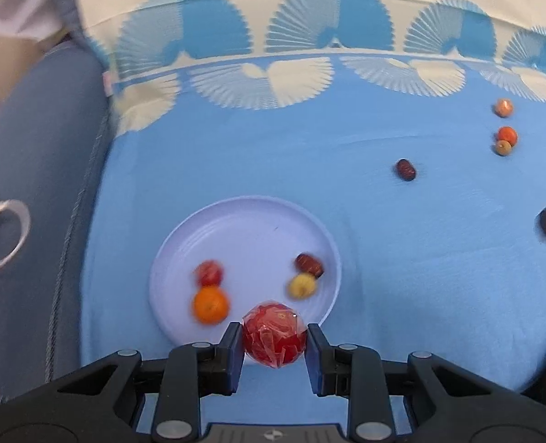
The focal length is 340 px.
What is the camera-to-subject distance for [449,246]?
376 millimetres

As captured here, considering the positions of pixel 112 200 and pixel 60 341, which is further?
pixel 112 200

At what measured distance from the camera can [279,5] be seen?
57.0cm

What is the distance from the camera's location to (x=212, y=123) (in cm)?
55.8

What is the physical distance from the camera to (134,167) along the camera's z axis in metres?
0.506

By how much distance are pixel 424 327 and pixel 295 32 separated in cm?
58.9

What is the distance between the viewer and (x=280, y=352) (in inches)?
5.20

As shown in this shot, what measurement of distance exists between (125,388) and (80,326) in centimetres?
31.5

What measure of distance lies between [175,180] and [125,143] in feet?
0.503

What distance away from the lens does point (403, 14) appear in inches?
23.56

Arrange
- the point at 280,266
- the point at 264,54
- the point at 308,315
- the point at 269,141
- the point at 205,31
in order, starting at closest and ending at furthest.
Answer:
the point at 308,315
the point at 280,266
the point at 269,141
the point at 205,31
the point at 264,54

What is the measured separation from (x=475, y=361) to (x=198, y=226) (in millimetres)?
352

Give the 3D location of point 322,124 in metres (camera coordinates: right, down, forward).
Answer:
(0.080, -0.159, 0.533)

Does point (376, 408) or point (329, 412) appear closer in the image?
point (376, 408)

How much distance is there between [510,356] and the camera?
284 millimetres

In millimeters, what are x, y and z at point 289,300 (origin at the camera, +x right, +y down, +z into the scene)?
(17, 82, 347)

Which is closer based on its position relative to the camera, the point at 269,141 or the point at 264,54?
the point at 269,141

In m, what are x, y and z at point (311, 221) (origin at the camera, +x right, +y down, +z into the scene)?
(0.044, 0.000, 0.384)

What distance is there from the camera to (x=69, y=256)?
36.5 cm

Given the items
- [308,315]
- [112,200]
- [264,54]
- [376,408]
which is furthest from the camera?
[264,54]

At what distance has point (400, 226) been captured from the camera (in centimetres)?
40.1

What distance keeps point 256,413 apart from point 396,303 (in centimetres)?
18.3

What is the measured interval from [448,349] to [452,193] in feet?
0.738
